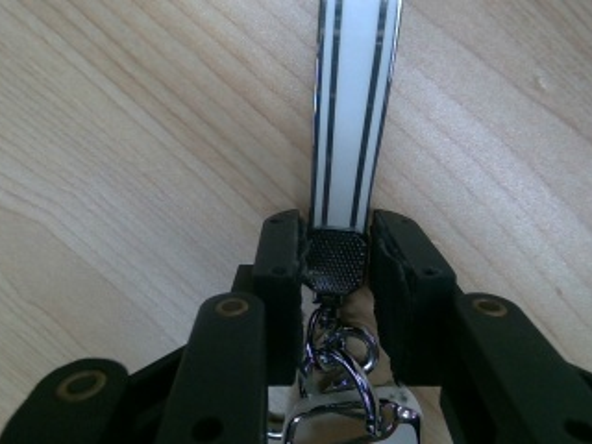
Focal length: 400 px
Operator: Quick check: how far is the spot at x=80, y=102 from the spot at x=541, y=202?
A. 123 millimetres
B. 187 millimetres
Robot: A
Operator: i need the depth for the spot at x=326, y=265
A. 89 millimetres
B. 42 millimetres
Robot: A
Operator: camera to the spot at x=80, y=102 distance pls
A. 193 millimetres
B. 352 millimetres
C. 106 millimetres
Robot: C
